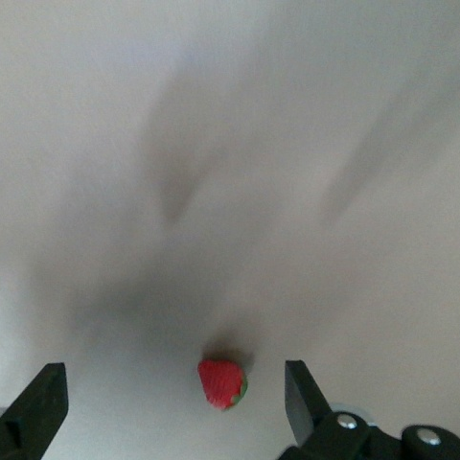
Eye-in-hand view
the small red strawberry at (222,378) real width = 3.0 cm
